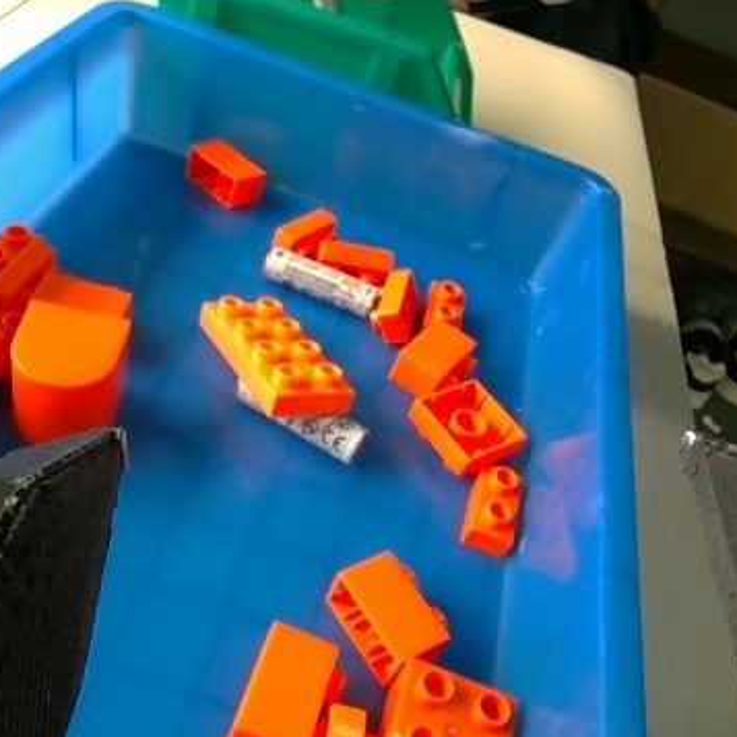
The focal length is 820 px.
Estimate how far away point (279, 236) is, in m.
0.324
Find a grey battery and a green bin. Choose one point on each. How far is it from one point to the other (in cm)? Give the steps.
Grey battery: at (294, 269), depth ≈ 31.4 cm
Green bin: at (399, 46), depth ≈ 34.9 cm
Difference across the image ≈ 11.1 cm
Depth difference = 34.9 - 31.4 = 3.5 cm
Straight-line distance = √(difference across the image² + depth difference²) = √(11.1² + 3.5²) = 11.6 cm
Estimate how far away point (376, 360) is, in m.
0.306
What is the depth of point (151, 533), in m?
0.231
